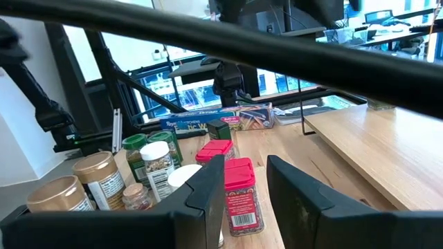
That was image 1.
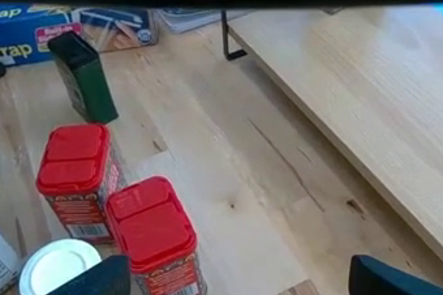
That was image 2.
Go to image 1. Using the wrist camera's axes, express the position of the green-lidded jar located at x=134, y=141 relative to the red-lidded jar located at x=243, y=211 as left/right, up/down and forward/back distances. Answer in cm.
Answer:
left 18.9 cm / up 7.9 cm / forward 12.6 cm
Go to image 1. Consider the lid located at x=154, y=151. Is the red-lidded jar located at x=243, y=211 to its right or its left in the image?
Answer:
right
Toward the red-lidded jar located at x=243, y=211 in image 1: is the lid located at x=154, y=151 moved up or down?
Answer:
down
